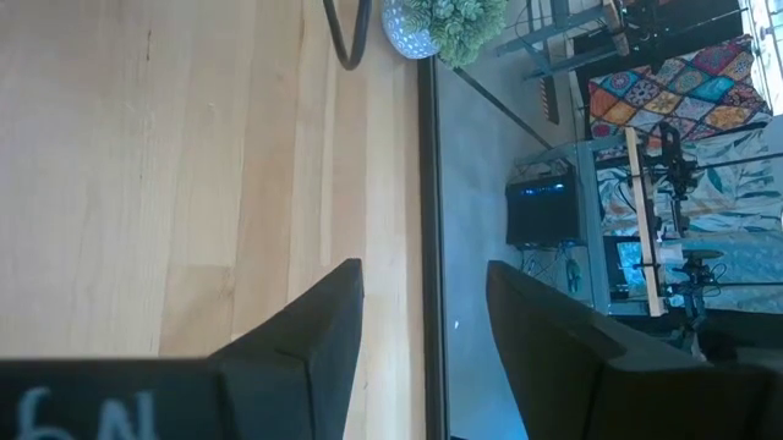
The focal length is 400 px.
> For the plant, what's the left/right correction for the gripper?
Right 0.063 m.
> How far forward is the plant, measured from the fingertips along where the gripper points?
Around 0.375 m.
> To get the plant straight ahead of the gripper, up or down in its camera view?
Up.
